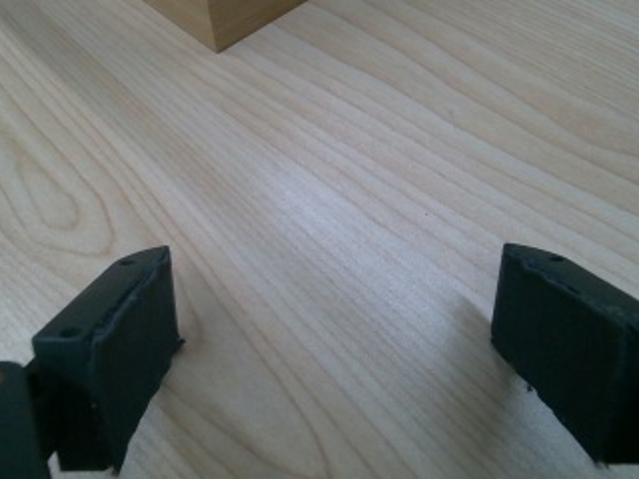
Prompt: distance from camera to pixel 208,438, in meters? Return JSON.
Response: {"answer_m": 0.091}

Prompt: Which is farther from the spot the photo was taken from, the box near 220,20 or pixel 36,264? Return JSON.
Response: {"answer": "box near 220,20"}

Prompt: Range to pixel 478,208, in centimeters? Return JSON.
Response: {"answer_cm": 12.2}

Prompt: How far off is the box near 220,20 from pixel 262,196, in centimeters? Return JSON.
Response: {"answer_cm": 6.5}

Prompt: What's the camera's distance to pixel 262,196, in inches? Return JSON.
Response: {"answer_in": 4.8}

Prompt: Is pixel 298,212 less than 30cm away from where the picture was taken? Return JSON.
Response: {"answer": true}

